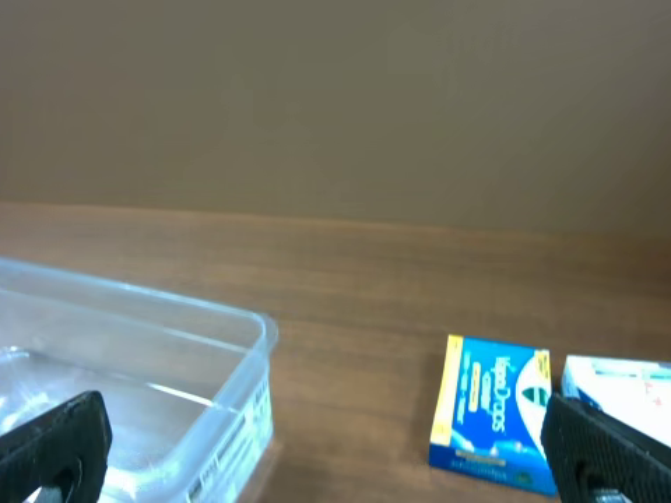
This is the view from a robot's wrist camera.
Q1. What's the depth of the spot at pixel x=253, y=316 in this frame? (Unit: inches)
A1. 12.2

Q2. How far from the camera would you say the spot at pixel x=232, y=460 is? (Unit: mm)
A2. 277

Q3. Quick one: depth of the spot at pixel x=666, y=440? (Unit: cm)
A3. 26.7

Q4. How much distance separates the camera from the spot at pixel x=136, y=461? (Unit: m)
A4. 0.323

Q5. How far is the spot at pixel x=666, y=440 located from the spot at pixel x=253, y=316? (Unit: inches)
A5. 10.5

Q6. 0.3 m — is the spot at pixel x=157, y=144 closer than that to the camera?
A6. No

